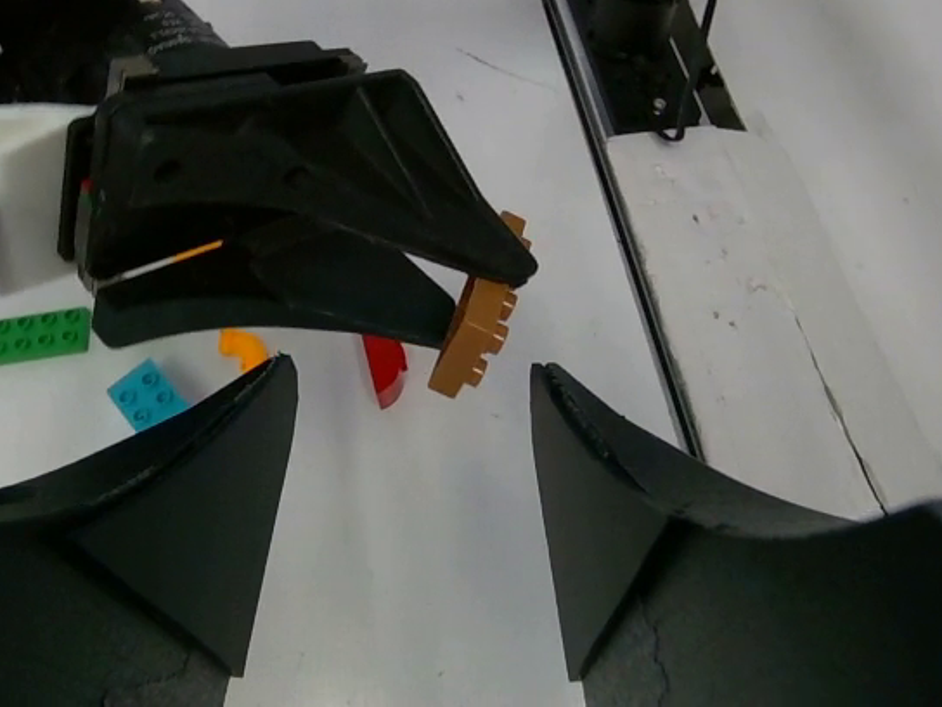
Prompt: After an up-down flip of the picture, where would the long green brick seen at x=30, y=338 sit relative to the orange lego seen at x=487, y=304: right or left? Format: JSON
Response: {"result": "left"}

Prompt: If the photo were rotated a quarter turn clockwise, would the long green brick seen at x=30, y=338 end up nearer the top or bottom? Format: JSON
Response: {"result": "top"}

